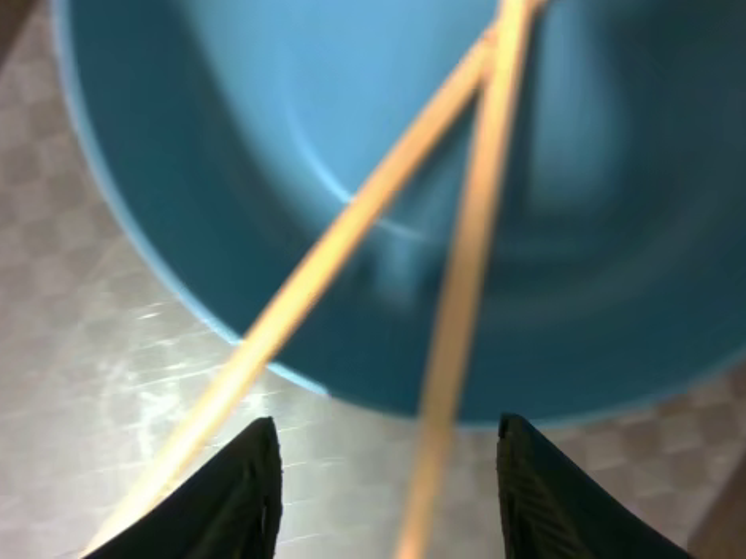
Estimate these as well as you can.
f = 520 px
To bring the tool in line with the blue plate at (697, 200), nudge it right.
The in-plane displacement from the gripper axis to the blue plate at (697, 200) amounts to 9 centimetres to the right and 3 centimetres up.
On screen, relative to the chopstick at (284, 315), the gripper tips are lower.
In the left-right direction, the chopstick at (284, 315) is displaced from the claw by 2 centimetres to the left.
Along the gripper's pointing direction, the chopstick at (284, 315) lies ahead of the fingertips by 3 centimetres.
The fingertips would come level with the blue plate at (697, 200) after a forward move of 7 centimetres.
